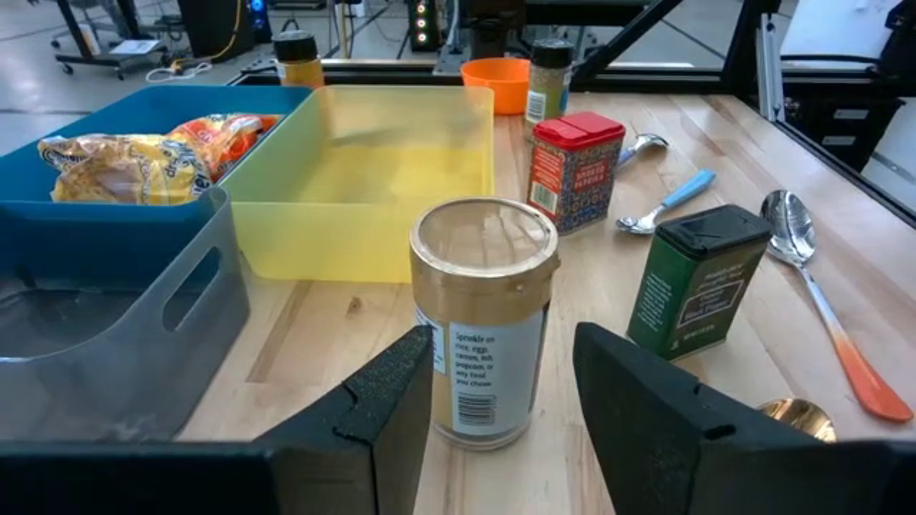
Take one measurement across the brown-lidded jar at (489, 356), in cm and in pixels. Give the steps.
Physical size ≈ 12.2 cm
Edges: (481, 197), (495, 448)
Size in pixels = √((495 - 481)² + (448 - 197)²) = 251 px
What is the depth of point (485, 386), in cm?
19.8
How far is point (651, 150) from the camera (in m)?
0.52
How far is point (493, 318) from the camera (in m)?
0.17
